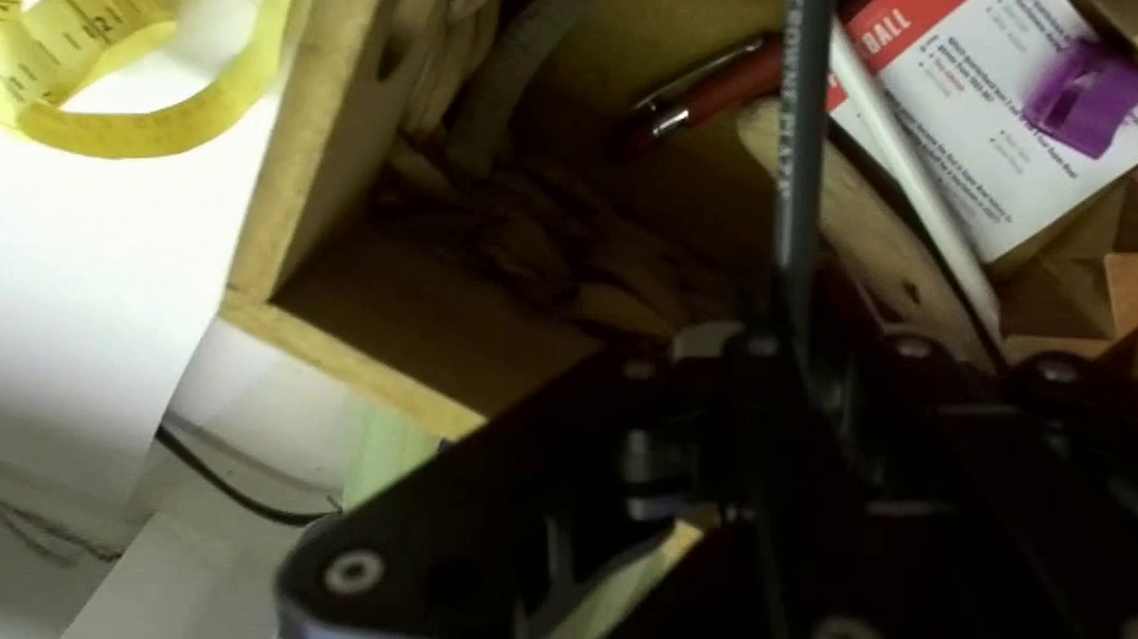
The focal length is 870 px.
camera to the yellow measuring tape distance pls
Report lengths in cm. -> 25.8
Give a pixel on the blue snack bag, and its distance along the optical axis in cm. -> No blue snack bag visible
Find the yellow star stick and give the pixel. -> Not visible
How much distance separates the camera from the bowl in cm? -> Not in view
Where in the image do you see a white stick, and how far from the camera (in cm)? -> <908, 154>, 24.0 centimetres
